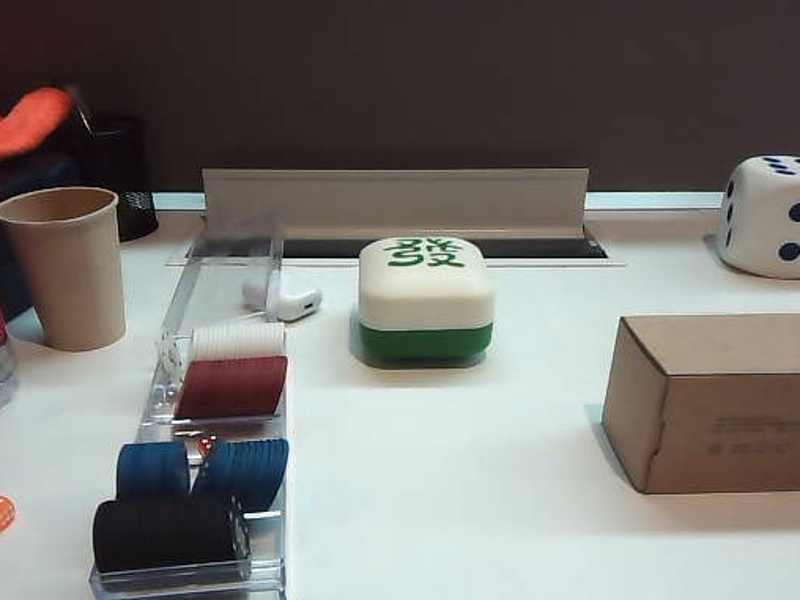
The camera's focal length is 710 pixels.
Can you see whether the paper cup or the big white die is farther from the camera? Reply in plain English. The big white die lies farther out.
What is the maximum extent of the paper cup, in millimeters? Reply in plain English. It measures roughly 109 mm.
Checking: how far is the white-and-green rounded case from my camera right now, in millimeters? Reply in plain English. The white-and-green rounded case sits about 434 mm away.
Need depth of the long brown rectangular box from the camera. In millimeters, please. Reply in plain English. The long brown rectangular box sits about 328 mm away.
